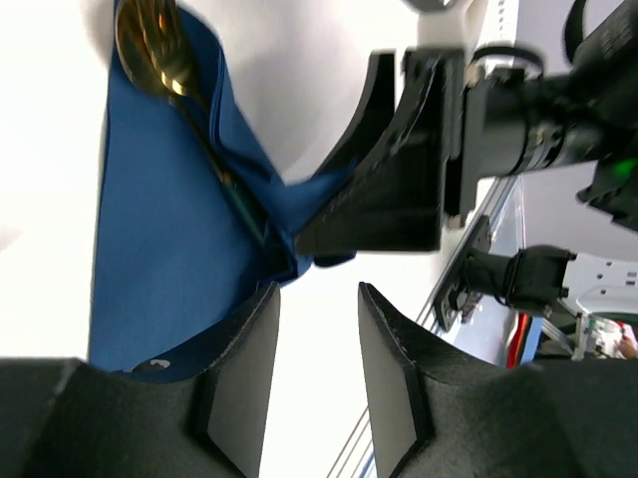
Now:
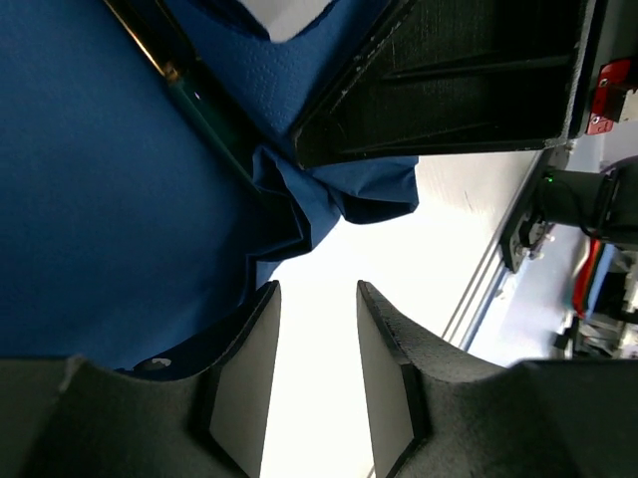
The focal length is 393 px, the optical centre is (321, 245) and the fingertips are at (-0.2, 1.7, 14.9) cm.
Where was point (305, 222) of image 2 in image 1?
[294, 261]
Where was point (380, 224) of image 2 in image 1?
[337, 268]
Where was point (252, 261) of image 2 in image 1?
[260, 285]
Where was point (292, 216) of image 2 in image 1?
[286, 258]
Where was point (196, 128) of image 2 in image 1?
[233, 208]
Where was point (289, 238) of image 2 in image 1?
[283, 271]
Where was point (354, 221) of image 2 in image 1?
[321, 265]
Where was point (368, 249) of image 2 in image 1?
[331, 287]
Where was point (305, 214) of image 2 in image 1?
[294, 257]
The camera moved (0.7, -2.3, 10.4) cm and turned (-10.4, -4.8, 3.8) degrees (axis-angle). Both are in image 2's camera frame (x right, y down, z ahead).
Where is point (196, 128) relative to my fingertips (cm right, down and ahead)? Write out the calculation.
Same point in image 1: (233, 208)
Lens distortion: small
With the camera's turn undone = (233, 208) rotated by (10.4, 4.8, -3.8) degrees = (260, 140)
Disparity in x = 260 - 196 = 64 px
Pixels from centre = 260 - 321 = -61 px
Depth = (focal length · move right - pixels from centre · move ahead) / disparity = (393 · 0.7 - (-61) · 10.4) / 64 = (275.1 - (-634.4)) / 64 = 909.5 / 64 = 14.2 cm
Right of the camera = (x - centre x) · depth / focal length = (196 - 321) · 14.2 / 393 = -4.5 cm
Down from the camera = (y - centre y) · depth / focal length = (128 - 245) · 14.2 / 393 = -4.2 cm
From the fingertips = (right, down, depth) - fingertips = (-4.5, -4.2, 14.2) - (-0.2, 1.7, 14.9) = (-4.3, -5.9, -0.7) cm
Between the fingers? no
